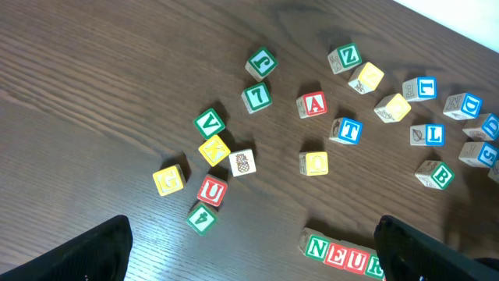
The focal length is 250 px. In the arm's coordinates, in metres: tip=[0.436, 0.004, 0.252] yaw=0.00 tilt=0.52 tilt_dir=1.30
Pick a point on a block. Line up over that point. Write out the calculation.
Block: pixel (463, 104)
Spot straight below the gripper: (221, 173)
Gap right in the image ≈ 0.349 m
Gap up in the image ≈ 0.101 m
Image right, in the arm's axes = (cos(yaw), sin(yaw)) = (cos(0.00), sin(0.00)) = (1.000, 0.000)
Image up, in the arm's axes = (-sin(yaw), cos(yaw)) = (0.000, 1.000)
Move = gap right × image right + gap up × image up = 0.349 × (1.000, 0.000) + 0.101 × (0.000, 1.000) = (0.349, 0.101) m
Goal = tip + move = (0.436, 0.004) + (0.349, 0.101) = (0.785, 0.105) m
Distance to move = √(0.349² + 0.101²) = 0.363 m
Lined up to begin with (within 0.02 m)? 0.363 ≥ 0.02, so no
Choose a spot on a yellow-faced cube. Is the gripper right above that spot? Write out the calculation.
Yellow-faced cube: pixel (214, 149)
Spot straight below the gripper: (221, 173)
Gap right in the image ≈ -0.011 m
Gap up in the image ≈ 0.033 m
Image right, in the arm's axes = (cos(yaw), sin(yaw)) = (cos(0.00), sin(0.00)) = (1.000, 0.000)
Image up, in the arm's axes = (-sin(yaw), cos(yaw)) = (0.000, 1.000)
Move = gap right × image right + gap up × image up = -0.011 × (1.000, 0.000) + 0.033 × (0.000, 1.000) = (-0.011, 0.033) m
Goal = tip + move = (0.436, 0.004) + (-0.011, 0.033) = (0.425, 0.037) m
Distance to move = √((-0.011)² + 0.033²) = 0.035 m
Lined up (within 0.02 m)? 0.035 ≥ 0.02, so no
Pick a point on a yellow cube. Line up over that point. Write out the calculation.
Yellow cube: pixel (168, 178)
Spot straight below the gripper: (221, 173)
Gap right in the image ≈ -0.066 m
Gap up in the image ≈ -0.003 m
Image right, in the arm's axes = (cos(yaw), sin(yaw)) = (cos(0.00), sin(0.00)) = (1.000, 0.000)
Image up, in the arm's axes = (-sin(yaw), cos(yaw)) = (0.000, 1.000)
Move = gap right × image right + gap up × image up = -0.066 × (1.000, 0.000) + (-0.003) × (0.000, 1.000) = (-0.066, -0.003) m
Goal = tip + move = (0.436, 0.004) + (-0.066, -0.003) = (0.370, 0.001) m
Distance to move = √((-0.066)² + (-0.003)²) = 0.066 m
Lined up to begin with (within 0.02 m)? 0.066 ≥ 0.02, so no
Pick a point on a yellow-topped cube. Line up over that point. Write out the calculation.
Yellow-topped cube: pixel (368, 75)
Spot straight below the gripper: (221, 173)
Gap right in the image ≈ 0.199 m
Gap up in the image ≈ 0.137 m
Image right, in the arm's axes = (cos(yaw), sin(yaw)) = (cos(0.00), sin(0.00)) = (1.000, 0.000)
Image up, in the arm's axes = (-sin(yaw), cos(yaw)) = (0.000, 1.000)
Move = gap right × image right + gap up × image up = 0.199 × (1.000, 0.000) + 0.137 × (0.000, 1.000) = (0.199, 0.137) m
Goal = tip + move = (0.436, 0.004) + (0.199, 0.137) = (0.635, 0.141) m
Distance to move = √(0.199² + 0.137²) = 0.242 m
Lined up to begin with (within 0.02 m)? 0.242 ≥ 0.02, so no
